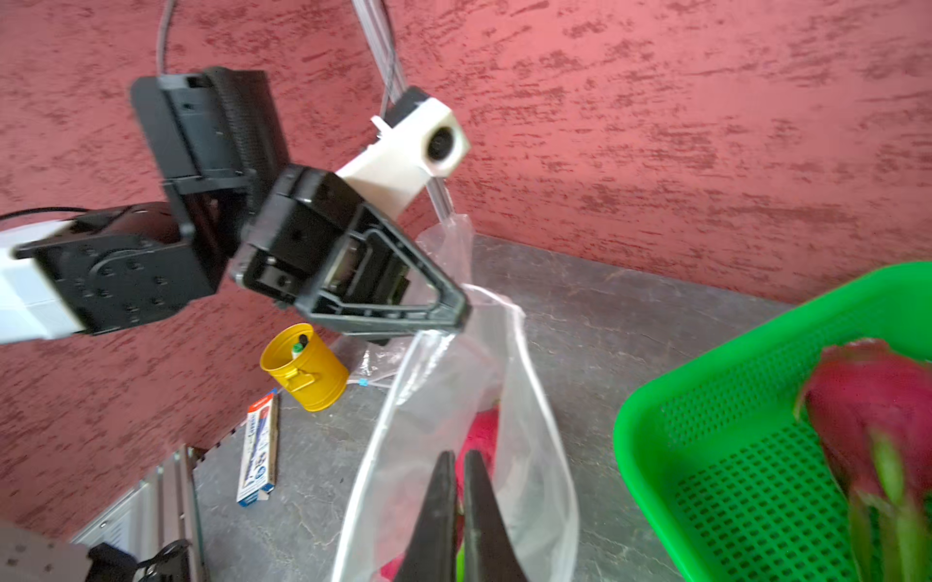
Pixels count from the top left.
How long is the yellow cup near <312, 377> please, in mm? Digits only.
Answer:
147
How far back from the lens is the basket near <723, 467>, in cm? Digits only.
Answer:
33
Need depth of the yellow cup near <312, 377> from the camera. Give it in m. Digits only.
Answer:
0.53
